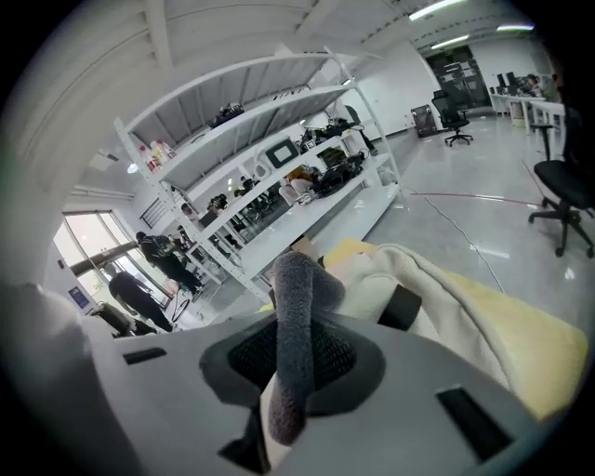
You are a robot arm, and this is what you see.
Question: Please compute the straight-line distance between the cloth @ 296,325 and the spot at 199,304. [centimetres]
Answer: 271.4

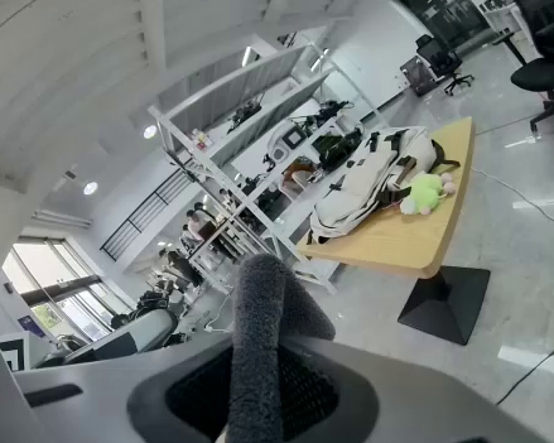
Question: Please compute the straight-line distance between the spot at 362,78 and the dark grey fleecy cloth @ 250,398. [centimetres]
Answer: 630.6

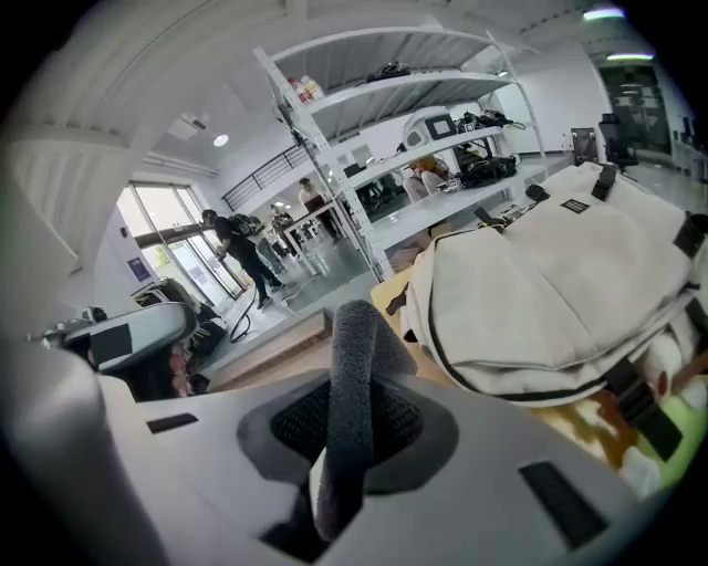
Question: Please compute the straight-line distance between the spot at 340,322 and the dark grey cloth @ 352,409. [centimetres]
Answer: 4.8

